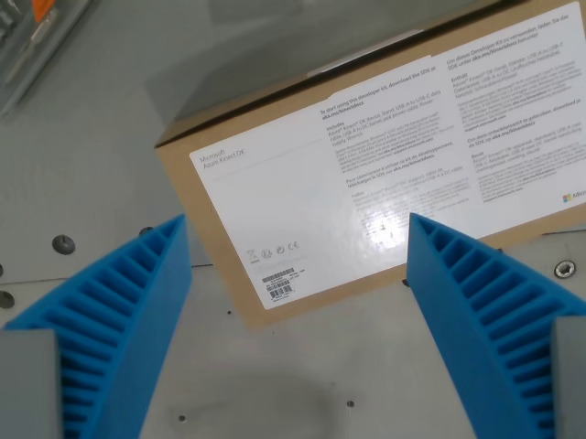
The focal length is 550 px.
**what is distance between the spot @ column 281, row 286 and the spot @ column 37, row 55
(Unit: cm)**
22.6 cm

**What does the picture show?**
A robot gripper's two ribbed fingers are seen in front of a cardboard box with a printed label, lying on a flat surface.

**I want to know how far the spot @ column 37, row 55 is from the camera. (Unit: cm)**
36.9 cm

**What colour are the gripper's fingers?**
The ribbed parts of the fingers are blue.

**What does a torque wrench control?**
How tightly a bolt is turned

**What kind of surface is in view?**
It is a flat grey surface with screws and holes in it.

